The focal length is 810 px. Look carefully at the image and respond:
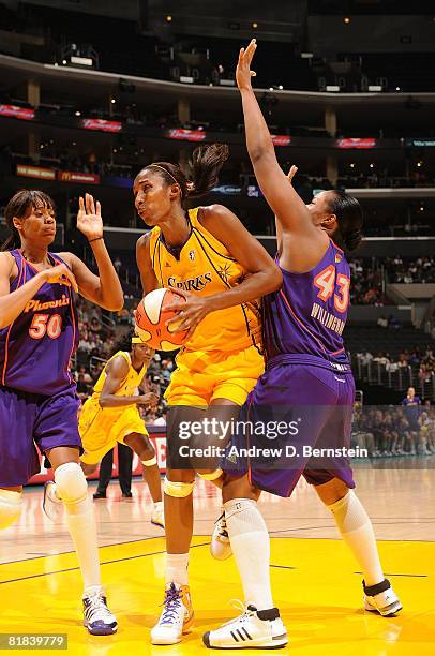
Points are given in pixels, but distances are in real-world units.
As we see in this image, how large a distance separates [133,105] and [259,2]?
9.93 m

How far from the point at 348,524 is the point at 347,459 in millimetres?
406

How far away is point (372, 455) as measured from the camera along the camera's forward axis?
18766 millimetres

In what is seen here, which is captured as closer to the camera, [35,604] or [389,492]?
[35,604]

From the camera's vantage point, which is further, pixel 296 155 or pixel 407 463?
pixel 296 155

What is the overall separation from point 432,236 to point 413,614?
3852 cm

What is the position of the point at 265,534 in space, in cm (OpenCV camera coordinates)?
(23, 102, 401)

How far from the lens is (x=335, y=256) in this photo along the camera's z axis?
14.5ft

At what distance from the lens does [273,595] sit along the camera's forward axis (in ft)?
16.5

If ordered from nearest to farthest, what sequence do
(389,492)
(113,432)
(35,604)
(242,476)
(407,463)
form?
1. (242,476)
2. (35,604)
3. (113,432)
4. (389,492)
5. (407,463)

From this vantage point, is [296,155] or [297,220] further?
[296,155]

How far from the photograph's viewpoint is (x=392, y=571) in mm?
5691

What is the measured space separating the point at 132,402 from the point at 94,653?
15.0ft

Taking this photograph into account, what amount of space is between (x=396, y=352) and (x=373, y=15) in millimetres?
21271

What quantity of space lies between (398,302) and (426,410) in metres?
18.3

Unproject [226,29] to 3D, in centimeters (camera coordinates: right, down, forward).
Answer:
(48, -1575, 4294)

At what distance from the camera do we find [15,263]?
186 inches

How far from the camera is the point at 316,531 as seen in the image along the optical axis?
8.11 metres

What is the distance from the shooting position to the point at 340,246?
467 centimetres

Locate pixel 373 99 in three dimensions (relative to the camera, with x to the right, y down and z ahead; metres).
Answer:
(7.72, -11.33, 40.28)

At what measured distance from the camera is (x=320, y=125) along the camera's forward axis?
142 ft

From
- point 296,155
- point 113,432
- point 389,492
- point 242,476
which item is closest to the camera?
point 242,476

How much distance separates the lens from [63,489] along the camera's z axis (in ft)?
14.5
